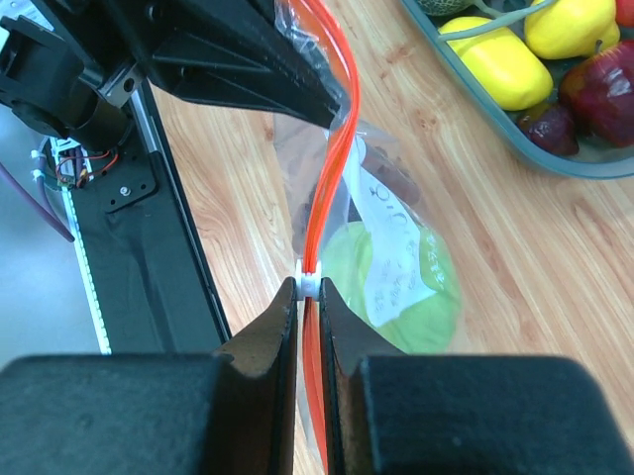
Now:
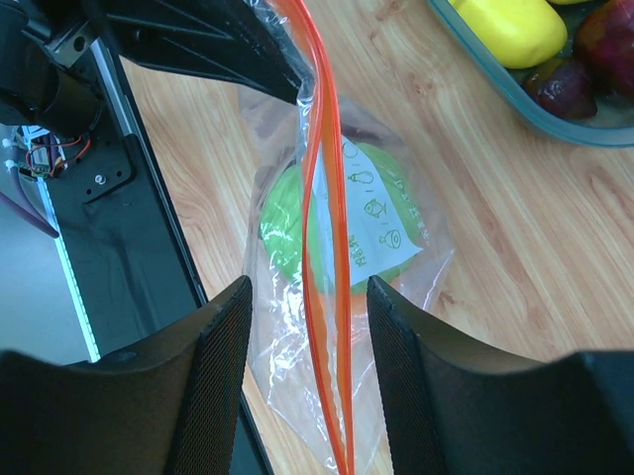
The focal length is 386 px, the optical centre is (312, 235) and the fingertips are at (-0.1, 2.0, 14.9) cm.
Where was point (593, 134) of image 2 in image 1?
[577, 167]
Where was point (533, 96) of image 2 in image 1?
[526, 134]
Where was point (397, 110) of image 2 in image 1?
[404, 140]
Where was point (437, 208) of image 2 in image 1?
[439, 229]
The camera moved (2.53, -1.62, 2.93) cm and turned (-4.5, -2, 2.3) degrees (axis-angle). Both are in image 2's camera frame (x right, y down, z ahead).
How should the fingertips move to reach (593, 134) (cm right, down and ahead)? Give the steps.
Match in image 1: (577, 167)
Lens distortion: small
Without the rotation = (577, 167) rotated by (4.5, 2, -2.3) degrees = (599, 122)
Disparity in y = 122 - 134 = -12 px
Pixels from centre = 122 - 235 = -113 px
Depth = (focal length * move down - pixels from centre * move ahead) / disparity = (386 * (-1.62) - (-113) * 2.93) / (-12) = (-625.32 - (-331.09)) / (-12) = -294.23 / (-12) = 24.5 cm
Right of the camera: about 18.2 cm
Down from the camera: about -6.6 cm
Offset = (right, down, depth) - fingertips = (18.2, -6.6, 24.5) - (-0.1, 2.0, 14.9) = (18.3, -8.6, 9.6) cm
Between the fingers? no
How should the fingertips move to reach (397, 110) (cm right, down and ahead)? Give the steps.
Match in image 1: (404, 140)
Lens distortion: small
Without the rotation = (404, 140) rotated by (4.5, 2, -2.3) degrees = (416, 102)
Disparity in x = 416 - 397 = 19 px
Pixels from centre = 416 - 312 = 104 px
Depth = (focal length * move right - pixels from centre * move ahead) / disparity = (386 * 2.53 - 104 * 2.93) / 19 = (976.58 - 304.72) / 19 = 671.86 / 19 = 35.4 cm
Right of the camera: about 7.9 cm
Down from the camera: about -11.6 cm
Offset = (right, down, depth) - fingertips = (7.9, -11.6, 35.4) - (-0.1, 2.0, 14.9) = (8.0, -13.6, 20.5) cm
Between the fingers? no
